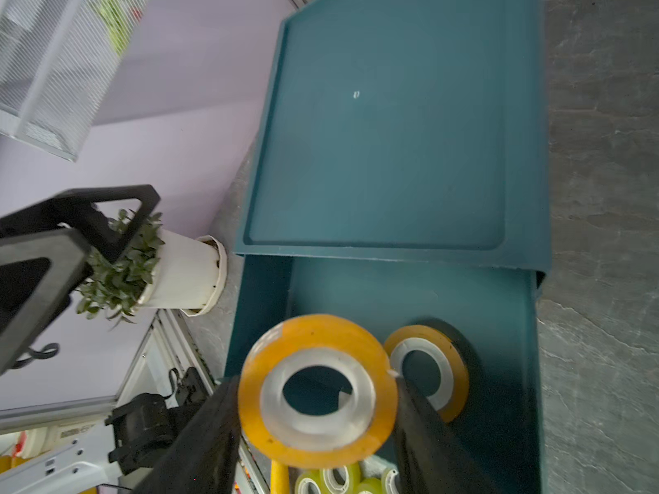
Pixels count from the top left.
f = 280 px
What's the additional depth of the point at 234,185 compared with the orange tape roll at 318,332?
A) 1.595 meters
B) 0.524 meters
C) 0.914 meters
B
distance from camera to the point at 91,49?
A) 0.304 meters
B) 0.210 meters
C) 0.145 meters
A
Which one is deeper in the image, the point at 292,455 or the point at 18,472?
A) the point at 18,472
B) the point at 292,455
A
The point at 333,336 is how far from the camera?
A) 0.055 meters
B) 0.084 meters
B
Camera-to-point at 213,352 range?
A) 0.159 meters
B) 0.088 meters
C) 0.526 meters
D) 0.289 meters
C
